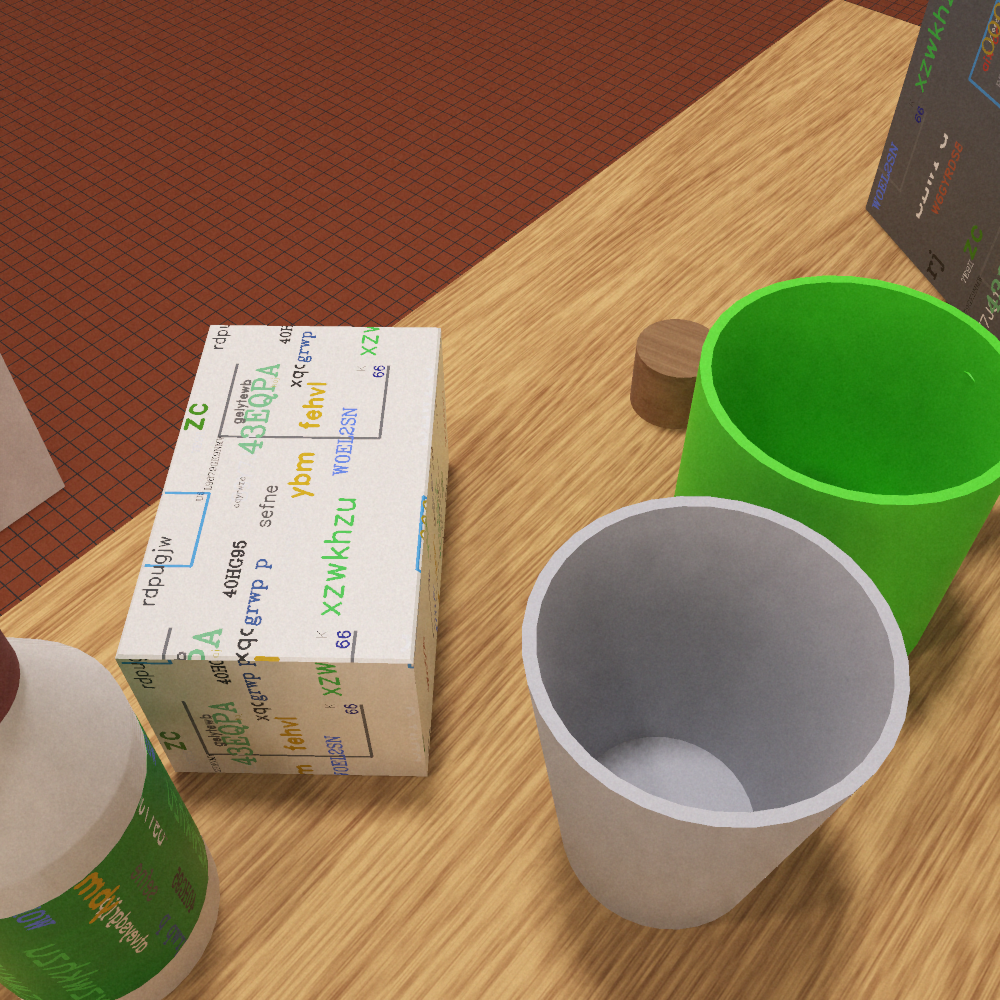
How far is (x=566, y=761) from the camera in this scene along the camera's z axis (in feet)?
0.709

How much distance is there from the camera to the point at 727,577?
0.263 meters

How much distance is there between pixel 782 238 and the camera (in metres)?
0.466

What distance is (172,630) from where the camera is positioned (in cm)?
26.5

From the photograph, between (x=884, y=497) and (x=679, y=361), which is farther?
(x=679, y=361)

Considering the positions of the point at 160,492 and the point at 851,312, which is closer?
the point at 851,312

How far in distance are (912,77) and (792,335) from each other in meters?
0.173

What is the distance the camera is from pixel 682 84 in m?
2.062

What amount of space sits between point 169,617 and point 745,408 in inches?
7.32

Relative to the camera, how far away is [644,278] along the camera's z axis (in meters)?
0.449

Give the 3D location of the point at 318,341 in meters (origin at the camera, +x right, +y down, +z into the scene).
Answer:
(-0.056, -0.049, 0.332)

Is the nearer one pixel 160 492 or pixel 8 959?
pixel 8 959

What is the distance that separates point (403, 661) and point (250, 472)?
75 mm

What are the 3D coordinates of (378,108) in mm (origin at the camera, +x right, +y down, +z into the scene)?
(-226, -729, 2012)

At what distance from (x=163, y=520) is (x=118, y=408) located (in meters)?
1.317

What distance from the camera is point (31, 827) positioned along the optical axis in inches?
7.85

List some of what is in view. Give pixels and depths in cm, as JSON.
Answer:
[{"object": "cup", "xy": [704, 698], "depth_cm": 29.6}]

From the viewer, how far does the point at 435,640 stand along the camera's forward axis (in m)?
0.332
